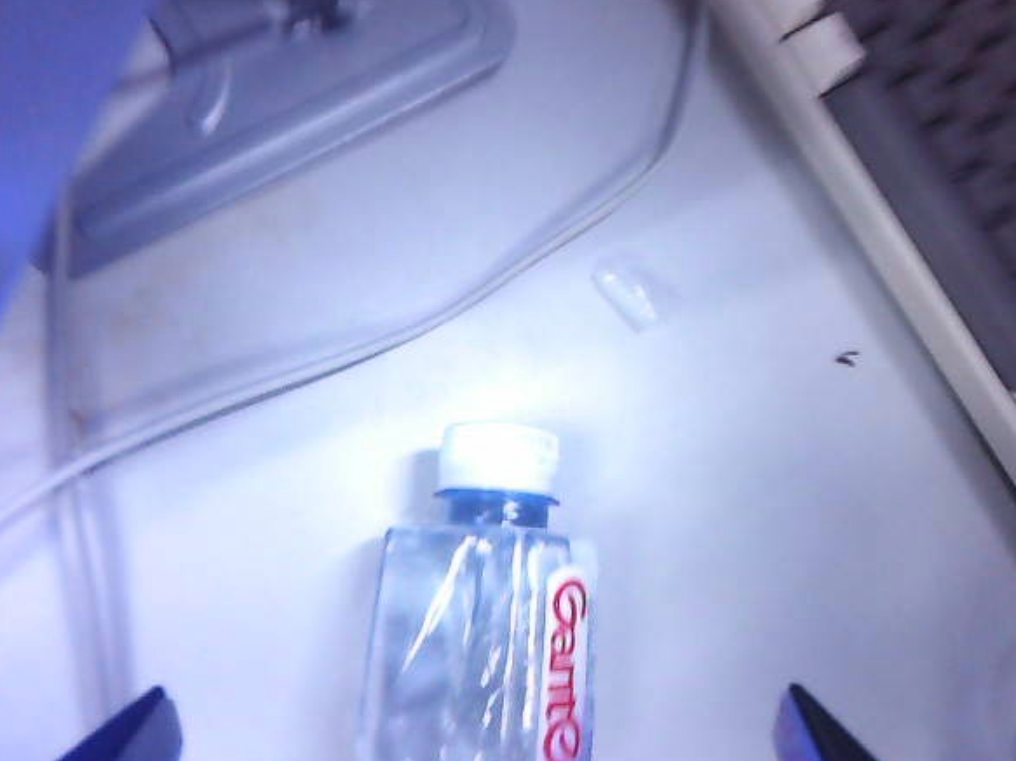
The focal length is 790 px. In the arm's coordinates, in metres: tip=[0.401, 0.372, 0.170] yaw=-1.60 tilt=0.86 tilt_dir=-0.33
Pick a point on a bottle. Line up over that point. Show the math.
Bottle: pixel (481, 643)
Where the gripper would land: (379, 635)
Offset right in the image ≈ 0.021 m
Offset up in the image ≈ 0.000 m
Image right, in the arm's axes = (cos(yaw), sin(yaw)) = (cos(-1.60), sin(-1.60)) = (-0.029, -1.000)
Image up, in the arm's axes = (-sin(yaw), cos(yaw)) = (1.000, -0.029)
Move = offset right · image right + offset up · image up = 0.021 · (-0.029, -1.000) + 0.000 · (1.000, -0.029) = (-0.001, -0.021) m
Target = tip + move = (0.401, 0.372) + (-0.001, -0.021) = (0.400, 0.351) m
Length of the move = √((-0.001)² + (-0.021)²) = 0.021 m
Lined up before moving (within 0.02 m)? 0.021 ≥ 0.02, so no
